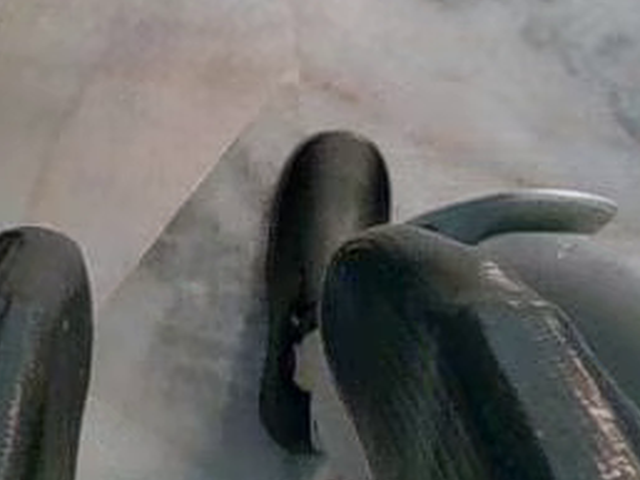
Is the separation between pixel column 352, row 110 and the camera under 37 cm? (yes/no)
Answer:
No
the depth at pixel column 83, row 3?
Answer:
~62.7 cm
Compare the depth of pixel column 501, row 406 and pixel column 21, row 46; which is closer to the camera?
Answer:
Pixel column 501, row 406
Give an estimate of the distance between pixel column 501, row 406 and pixel column 33, row 190.
Answer:
~59.0 cm
Depth to pixel column 51, row 190, please.
Answer:
~62.8 cm
please estimate depth for pixel column 1, row 202
Answer:
~62.5 cm
